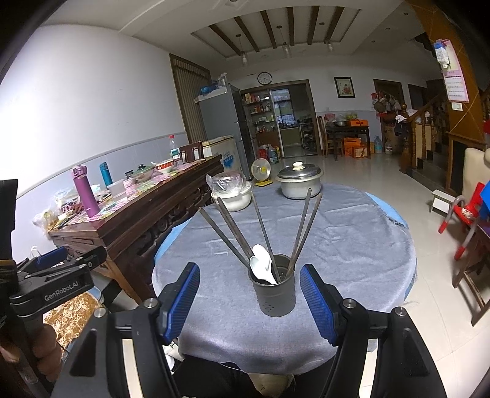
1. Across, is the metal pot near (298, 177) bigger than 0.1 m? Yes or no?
Yes.
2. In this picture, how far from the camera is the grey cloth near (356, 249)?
About 0.432 m.
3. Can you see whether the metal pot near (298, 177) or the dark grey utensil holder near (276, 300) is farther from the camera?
The metal pot.
